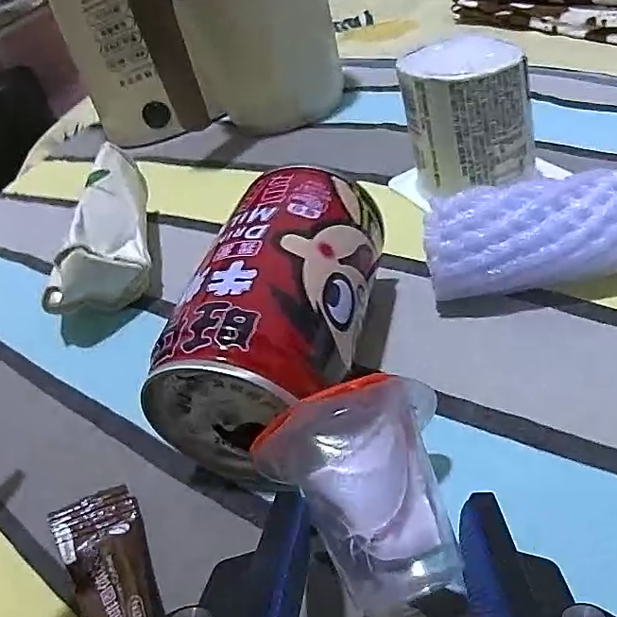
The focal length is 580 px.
Range to the small wrapper at pixel x=100, y=532? No need to be exact. Answer: about 146 millimetres
Does the red can surpass 100 millimetres in width? Yes or no? Answer: no
Roughly how far is the red can at pixel x=263, y=327 from the small wrapper at pixel x=100, y=532 in the actual scene? No need to be exact. Answer: about 77 millimetres
Work out how far the red can is from the camera's viewpoint. No need to be exact. Answer: about 132 millimetres
